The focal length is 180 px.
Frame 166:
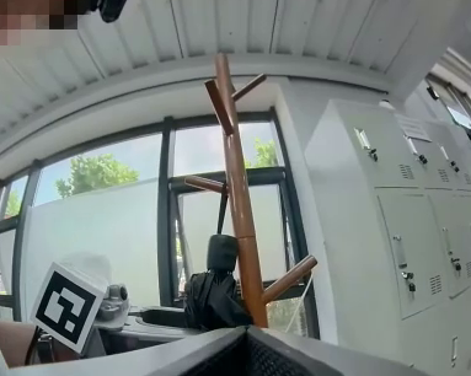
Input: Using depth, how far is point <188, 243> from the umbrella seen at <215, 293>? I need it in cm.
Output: approx. 115.3cm
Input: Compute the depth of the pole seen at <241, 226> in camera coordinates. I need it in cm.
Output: approx. 26.4cm
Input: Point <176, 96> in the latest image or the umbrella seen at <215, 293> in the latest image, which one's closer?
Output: the umbrella seen at <215, 293> in the latest image
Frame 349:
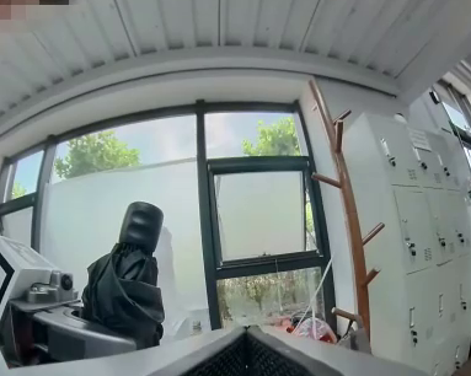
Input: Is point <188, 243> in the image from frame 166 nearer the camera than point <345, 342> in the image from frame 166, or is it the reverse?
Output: point <345, 342> in the image from frame 166
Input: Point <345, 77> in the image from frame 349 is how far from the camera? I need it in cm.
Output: approx. 162.5cm
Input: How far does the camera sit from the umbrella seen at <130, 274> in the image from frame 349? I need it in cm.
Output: approx. 13.6cm
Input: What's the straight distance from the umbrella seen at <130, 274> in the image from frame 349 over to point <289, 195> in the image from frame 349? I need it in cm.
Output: approx. 156.4cm
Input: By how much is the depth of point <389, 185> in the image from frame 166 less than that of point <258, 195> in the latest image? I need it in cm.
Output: 100.2cm
